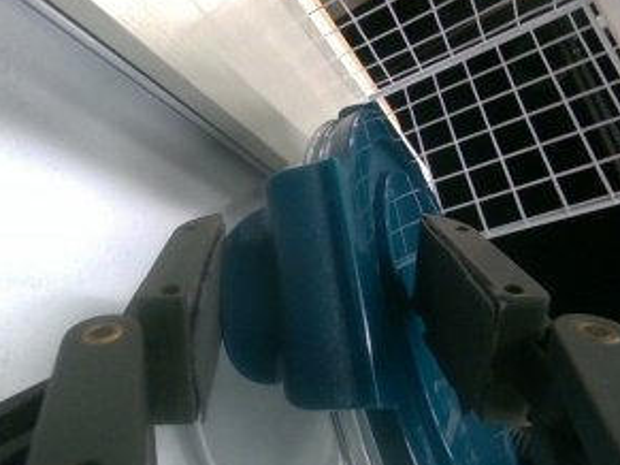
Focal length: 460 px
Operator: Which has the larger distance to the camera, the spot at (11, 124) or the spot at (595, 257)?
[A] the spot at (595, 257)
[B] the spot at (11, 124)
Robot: A
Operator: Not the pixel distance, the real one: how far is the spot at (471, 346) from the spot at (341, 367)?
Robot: 2.3 cm
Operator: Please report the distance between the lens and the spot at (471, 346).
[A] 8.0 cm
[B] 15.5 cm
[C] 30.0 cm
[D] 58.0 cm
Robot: A
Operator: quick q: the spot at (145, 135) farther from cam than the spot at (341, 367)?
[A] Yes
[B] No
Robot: A
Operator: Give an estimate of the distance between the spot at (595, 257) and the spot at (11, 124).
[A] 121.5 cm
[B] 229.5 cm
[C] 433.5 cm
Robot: A
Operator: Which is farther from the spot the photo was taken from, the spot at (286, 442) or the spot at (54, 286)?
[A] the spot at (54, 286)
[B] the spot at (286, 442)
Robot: B
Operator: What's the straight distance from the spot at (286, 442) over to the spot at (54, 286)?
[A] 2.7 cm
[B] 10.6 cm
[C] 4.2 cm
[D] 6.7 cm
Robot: B
